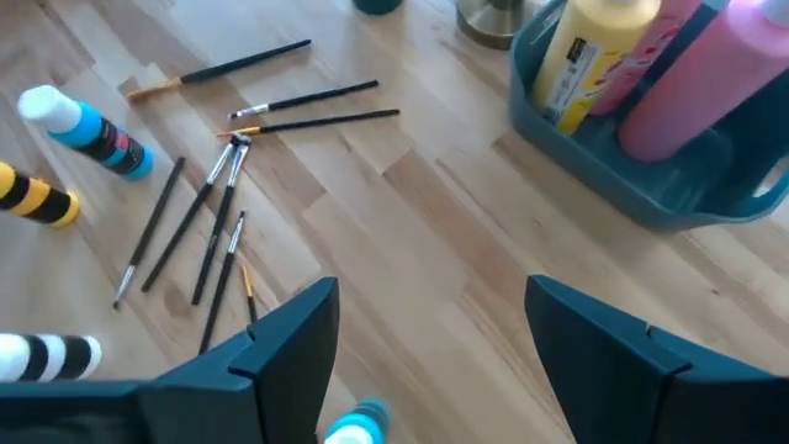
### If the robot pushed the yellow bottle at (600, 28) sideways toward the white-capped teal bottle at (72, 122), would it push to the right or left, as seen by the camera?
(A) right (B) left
(B)

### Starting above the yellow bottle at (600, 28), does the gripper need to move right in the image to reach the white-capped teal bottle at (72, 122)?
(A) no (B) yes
(A)

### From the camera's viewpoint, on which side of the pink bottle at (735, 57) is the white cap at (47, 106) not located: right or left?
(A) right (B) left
(A)

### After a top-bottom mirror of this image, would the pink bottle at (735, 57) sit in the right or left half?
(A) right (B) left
(A)

